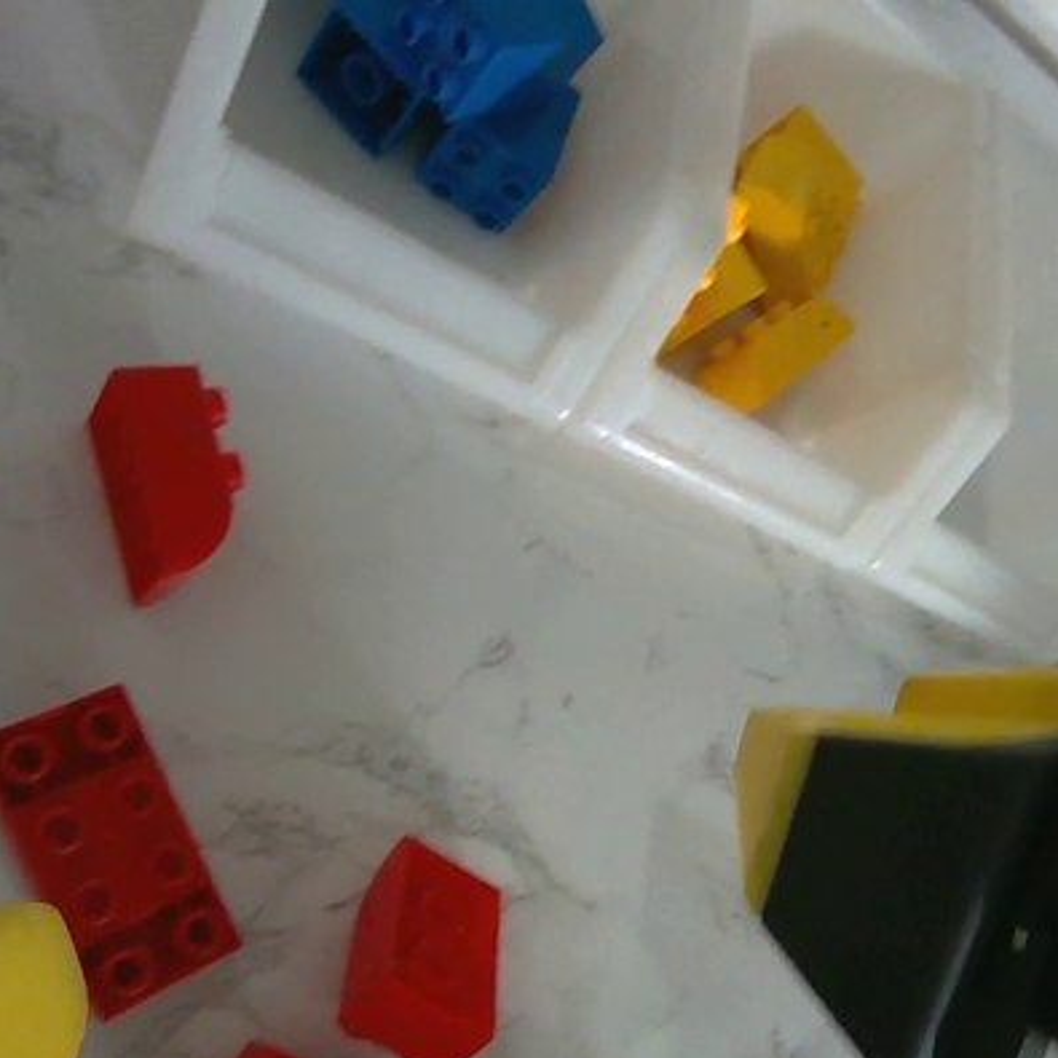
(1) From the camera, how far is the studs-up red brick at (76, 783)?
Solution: roughly 21.5 cm
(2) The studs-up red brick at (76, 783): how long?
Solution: roughly 6.2 cm
